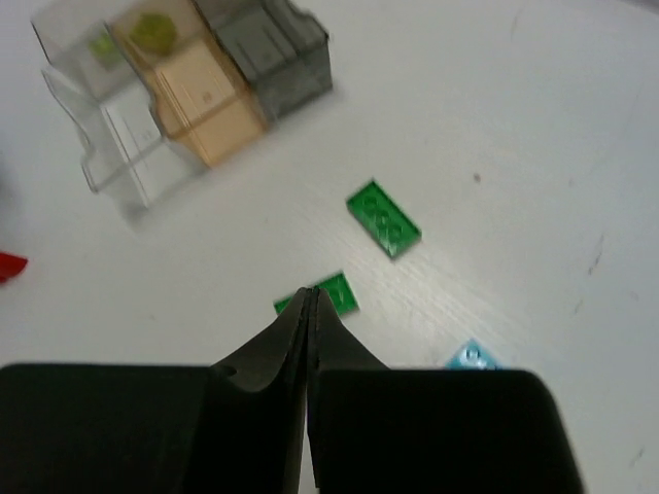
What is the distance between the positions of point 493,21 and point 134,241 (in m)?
0.403

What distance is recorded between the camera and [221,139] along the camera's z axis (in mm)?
365

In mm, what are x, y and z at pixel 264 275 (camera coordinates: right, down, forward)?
(-58, 19, 354)

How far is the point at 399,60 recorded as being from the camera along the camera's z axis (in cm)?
38.6

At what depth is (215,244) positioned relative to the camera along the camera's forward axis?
37.1cm

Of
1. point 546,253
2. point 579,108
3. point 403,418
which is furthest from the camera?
point 579,108

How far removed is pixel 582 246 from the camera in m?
0.311

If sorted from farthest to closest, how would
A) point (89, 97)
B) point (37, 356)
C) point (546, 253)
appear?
point (89, 97) → point (37, 356) → point (546, 253)

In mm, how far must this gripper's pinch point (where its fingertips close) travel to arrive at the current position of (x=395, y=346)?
187

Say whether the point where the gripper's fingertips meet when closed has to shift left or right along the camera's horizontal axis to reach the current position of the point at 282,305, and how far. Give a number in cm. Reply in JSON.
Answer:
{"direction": "left", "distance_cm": 3.3}

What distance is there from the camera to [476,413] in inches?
1.26

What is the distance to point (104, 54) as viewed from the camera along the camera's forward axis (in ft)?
1.314

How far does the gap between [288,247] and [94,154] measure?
20.6 cm

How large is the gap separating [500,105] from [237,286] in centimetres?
28.2

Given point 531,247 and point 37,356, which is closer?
point 531,247

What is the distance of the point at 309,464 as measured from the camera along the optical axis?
0.218ft

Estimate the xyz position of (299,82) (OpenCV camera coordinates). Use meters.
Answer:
(-0.027, -0.150, 0.355)

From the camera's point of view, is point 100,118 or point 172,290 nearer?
point 172,290

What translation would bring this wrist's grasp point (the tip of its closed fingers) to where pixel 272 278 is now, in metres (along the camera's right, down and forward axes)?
(-0.044, 0.005, 0.202)

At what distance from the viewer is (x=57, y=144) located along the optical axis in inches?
17.37

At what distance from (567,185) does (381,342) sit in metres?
0.197

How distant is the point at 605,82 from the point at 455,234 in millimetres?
186

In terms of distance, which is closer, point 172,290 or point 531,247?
point 531,247

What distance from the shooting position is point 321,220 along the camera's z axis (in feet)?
1.172

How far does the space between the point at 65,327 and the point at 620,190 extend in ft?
1.639

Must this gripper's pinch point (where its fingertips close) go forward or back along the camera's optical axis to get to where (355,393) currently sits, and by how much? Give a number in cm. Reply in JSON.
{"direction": "back", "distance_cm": 11.7}

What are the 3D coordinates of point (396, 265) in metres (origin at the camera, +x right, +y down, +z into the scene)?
(0.055, 0.010, 0.334)
